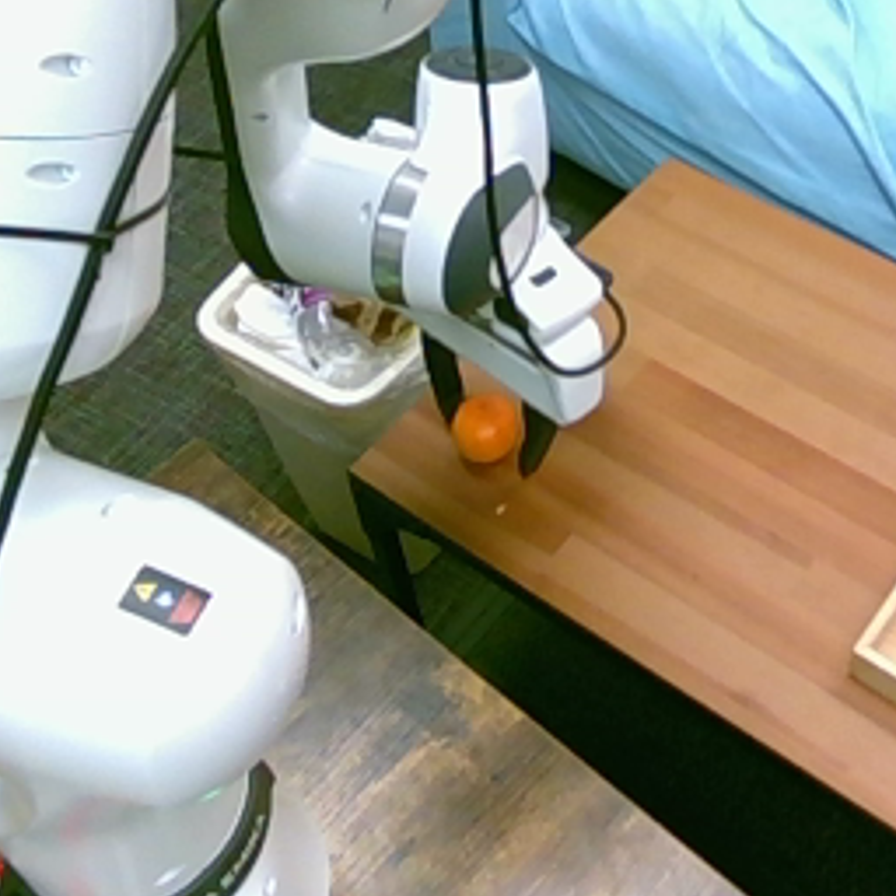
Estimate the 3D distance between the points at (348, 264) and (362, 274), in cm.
1.0
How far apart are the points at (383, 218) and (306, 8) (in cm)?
19.0
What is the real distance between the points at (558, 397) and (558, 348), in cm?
4.9
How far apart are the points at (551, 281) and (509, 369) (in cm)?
9.2
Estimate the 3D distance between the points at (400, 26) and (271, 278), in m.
0.26
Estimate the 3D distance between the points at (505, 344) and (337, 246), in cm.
19.7
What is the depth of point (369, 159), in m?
0.87
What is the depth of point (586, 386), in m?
1.00
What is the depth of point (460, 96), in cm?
87.6
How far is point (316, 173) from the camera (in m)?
0.85
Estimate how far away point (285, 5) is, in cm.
69.1
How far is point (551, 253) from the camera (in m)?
0.98
